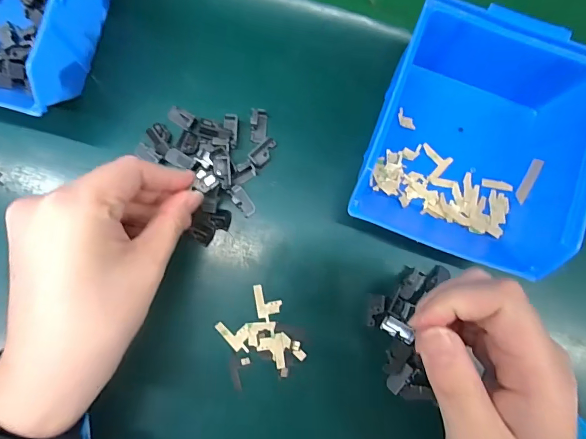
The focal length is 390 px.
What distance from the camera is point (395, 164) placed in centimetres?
27.1

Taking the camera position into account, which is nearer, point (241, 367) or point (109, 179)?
point (109, 179)

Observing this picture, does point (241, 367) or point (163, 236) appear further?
point (241, 367)

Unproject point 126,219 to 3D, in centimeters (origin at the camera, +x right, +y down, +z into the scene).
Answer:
(-9.6, 0.0, 22.1)

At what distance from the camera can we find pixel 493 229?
0.875ft

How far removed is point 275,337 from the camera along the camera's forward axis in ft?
0.837

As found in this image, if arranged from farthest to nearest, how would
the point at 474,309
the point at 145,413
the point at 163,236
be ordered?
1. the point at 145,413
2. the point at 163,236
3. the point at 474,309

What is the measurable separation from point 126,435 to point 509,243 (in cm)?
27.9

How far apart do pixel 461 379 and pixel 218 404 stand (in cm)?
15.8

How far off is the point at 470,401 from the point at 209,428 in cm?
16.8

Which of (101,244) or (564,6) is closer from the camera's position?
(101,244)

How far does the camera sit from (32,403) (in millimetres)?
166

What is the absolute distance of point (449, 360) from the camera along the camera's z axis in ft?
0.537

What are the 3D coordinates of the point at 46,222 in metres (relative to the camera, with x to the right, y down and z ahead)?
(-0.105, 0.001, 0.164)

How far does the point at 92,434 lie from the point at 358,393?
6.75 inches

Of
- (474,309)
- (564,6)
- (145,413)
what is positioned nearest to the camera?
(474,309)

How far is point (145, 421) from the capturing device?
250 mm

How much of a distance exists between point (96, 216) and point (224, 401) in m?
0.151

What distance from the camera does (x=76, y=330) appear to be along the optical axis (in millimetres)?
167

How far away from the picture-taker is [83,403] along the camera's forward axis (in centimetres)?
18.0

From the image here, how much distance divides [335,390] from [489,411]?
11.0cm

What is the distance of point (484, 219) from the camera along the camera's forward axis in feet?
0.882

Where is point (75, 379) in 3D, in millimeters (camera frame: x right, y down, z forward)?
(-97, 72, 171)
